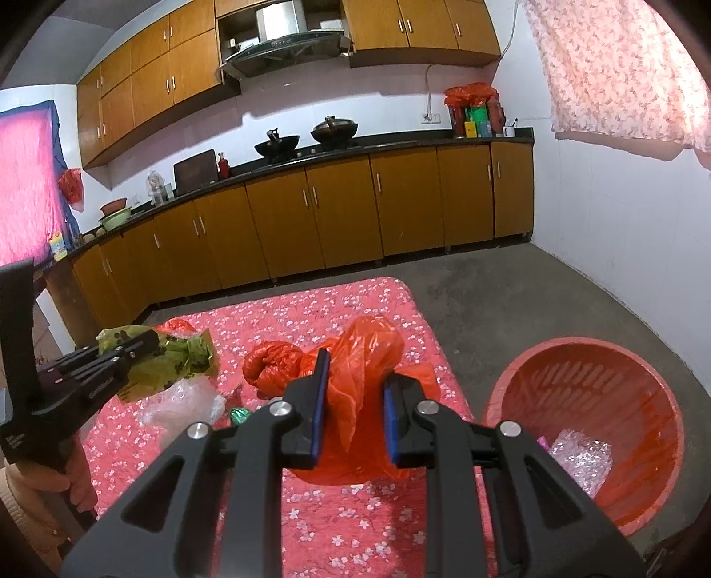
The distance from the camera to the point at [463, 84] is 5.4 ft.
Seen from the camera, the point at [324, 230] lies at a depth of 5.3 ft.
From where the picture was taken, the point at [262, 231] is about 5.2 ft away.
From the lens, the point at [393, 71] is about 5.2 ft away.
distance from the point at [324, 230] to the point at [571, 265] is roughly 5.2 ft
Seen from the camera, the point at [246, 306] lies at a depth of 1.7 ft.
